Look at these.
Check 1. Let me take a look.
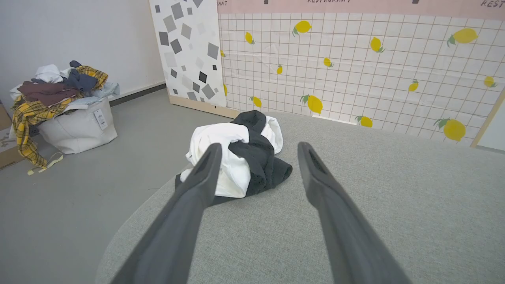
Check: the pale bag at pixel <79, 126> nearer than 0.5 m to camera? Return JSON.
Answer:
{"estimate": false}
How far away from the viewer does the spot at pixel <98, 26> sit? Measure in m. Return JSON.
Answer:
{"estimate_m": 1.371}
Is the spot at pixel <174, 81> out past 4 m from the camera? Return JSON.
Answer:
{"estimate": false}
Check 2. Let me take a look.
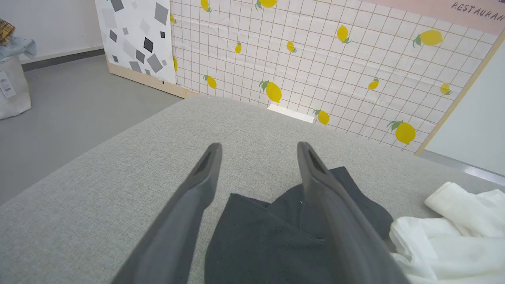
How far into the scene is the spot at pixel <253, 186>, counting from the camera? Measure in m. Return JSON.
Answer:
{"estimate_m": 0.237}
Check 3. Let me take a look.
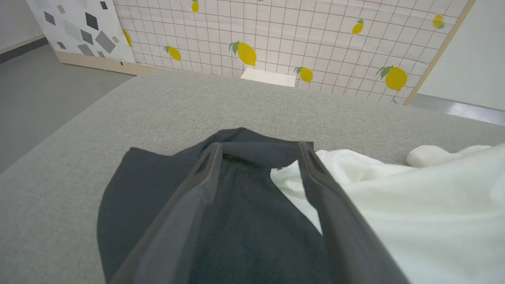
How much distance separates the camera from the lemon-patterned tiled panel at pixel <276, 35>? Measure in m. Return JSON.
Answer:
{"estimate_m": 0.751}
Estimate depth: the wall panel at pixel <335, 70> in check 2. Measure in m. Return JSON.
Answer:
{"estimate_m": 0.806}
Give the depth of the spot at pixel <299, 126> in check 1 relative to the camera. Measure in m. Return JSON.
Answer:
{"estimate_m": 0.493}
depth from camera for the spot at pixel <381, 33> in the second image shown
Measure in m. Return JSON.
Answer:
{"estimate_m": 0.689}
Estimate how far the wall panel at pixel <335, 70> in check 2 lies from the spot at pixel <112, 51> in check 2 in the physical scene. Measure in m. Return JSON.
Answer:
{"estimate_m": 1.298}
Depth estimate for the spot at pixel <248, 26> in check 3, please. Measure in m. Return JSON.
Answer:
{"estimate_m": 0.754}
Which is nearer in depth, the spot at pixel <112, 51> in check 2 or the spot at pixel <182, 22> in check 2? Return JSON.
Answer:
{"estimate": "spot at pixel <182, 22> in check 2"}
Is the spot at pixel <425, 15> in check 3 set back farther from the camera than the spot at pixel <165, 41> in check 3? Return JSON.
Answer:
{"estimate": false}
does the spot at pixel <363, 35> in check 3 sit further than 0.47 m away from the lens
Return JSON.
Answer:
{"estimate": true}
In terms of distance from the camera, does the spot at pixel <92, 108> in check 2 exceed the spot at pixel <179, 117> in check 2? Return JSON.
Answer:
{"estimate": true}
